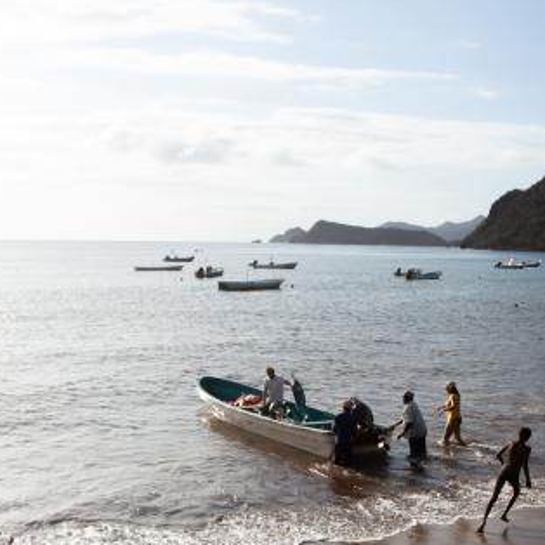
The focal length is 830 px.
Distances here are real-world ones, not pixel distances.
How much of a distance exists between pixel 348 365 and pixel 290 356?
391 centimetres

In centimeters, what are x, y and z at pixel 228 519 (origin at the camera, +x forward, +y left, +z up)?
(1314, 73, -404)

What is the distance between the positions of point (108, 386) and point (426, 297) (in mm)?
55421

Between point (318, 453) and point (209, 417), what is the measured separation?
5.49 m

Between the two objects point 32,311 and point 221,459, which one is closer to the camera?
point 221,459

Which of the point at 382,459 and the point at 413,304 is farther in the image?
the point at 413,304

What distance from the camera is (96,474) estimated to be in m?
16.1

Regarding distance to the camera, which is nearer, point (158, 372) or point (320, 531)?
point (320, 531)

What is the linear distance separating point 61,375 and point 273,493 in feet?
56.6

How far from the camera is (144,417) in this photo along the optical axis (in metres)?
22.5

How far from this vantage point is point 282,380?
66.4 feet

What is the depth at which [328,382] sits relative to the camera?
96.8 ft

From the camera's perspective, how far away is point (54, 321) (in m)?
52.9

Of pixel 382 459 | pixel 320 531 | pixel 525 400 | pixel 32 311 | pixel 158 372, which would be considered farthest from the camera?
pixel 32 311

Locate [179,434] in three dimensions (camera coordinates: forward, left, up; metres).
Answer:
(20.24, 2.31, -4.03)

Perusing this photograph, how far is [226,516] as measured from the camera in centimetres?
1334

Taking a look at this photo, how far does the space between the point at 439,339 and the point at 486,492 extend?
1149 inches

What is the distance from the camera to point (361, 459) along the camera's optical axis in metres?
16.1

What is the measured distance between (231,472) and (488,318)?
42.7 m

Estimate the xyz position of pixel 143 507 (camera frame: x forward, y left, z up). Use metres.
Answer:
(13.82, 2.22, -4.02)

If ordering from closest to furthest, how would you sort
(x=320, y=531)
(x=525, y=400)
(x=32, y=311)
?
(x=320, y=531)
(x=525, y=400)
(x=32, y=311)

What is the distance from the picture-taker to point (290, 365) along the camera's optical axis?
34403 millimetres

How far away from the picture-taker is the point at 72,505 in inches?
548
